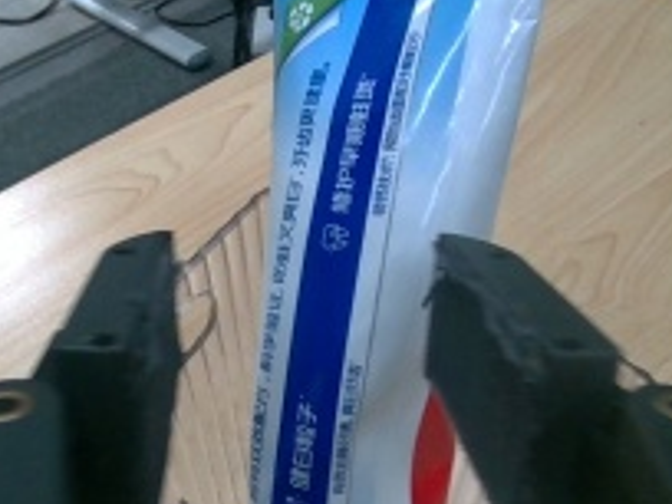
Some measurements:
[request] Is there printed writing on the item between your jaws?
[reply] Yes, there is.
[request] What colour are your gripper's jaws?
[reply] Black
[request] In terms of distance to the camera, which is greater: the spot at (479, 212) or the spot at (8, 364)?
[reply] Of the spot at (479, 212) and the spot at (8, 364), the one sitting further away is the spot at (8, 364).
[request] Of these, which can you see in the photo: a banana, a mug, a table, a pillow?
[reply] Table
